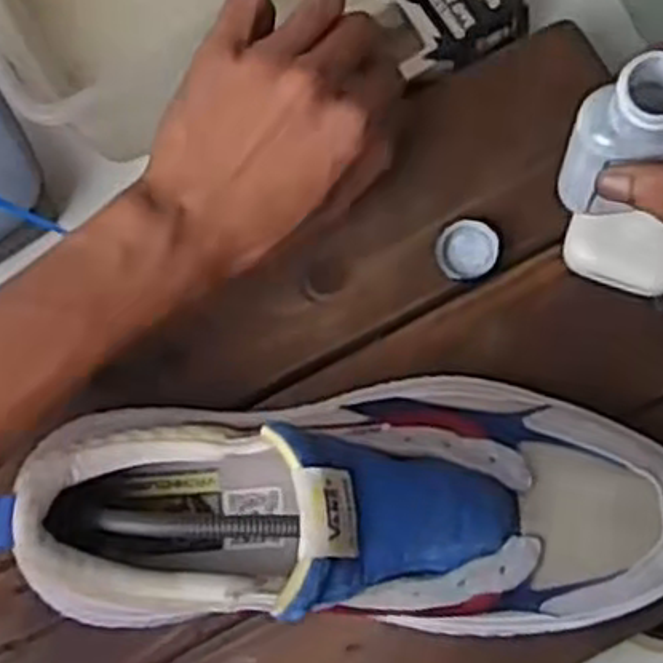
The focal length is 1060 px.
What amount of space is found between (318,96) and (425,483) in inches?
6.64

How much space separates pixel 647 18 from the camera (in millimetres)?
552

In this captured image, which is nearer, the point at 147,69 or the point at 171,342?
the point at 171,342

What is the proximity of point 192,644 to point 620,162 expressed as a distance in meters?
0.298

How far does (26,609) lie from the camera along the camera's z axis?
0.521m

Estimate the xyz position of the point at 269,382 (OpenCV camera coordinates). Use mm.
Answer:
(-31, 26, 530)

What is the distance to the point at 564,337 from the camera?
1.661 feet

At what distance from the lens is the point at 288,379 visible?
0.530m

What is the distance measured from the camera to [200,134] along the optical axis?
45.8 cm

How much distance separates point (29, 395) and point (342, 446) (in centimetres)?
12.8

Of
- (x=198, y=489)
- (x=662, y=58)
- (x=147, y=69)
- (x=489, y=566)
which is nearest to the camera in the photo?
(x=662, y=58)

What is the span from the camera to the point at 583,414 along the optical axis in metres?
0.471

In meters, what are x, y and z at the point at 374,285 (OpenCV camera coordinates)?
(0.022, -0.023, 0.526)

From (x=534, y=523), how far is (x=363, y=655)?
12.2 cm

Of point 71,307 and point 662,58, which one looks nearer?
point 662,58

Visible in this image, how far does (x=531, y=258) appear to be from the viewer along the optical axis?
1.689ft

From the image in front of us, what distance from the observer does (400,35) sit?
1.879ft

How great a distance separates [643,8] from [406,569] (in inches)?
13.03

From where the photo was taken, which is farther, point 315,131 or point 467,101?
point 467,101

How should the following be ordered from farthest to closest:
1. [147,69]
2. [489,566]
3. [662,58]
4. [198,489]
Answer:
[147,69] > [198,489] > [489,566] > [662,58]

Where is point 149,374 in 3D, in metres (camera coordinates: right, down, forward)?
(-0.088, 0.021, 0.519)

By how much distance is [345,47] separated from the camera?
465 millimetres
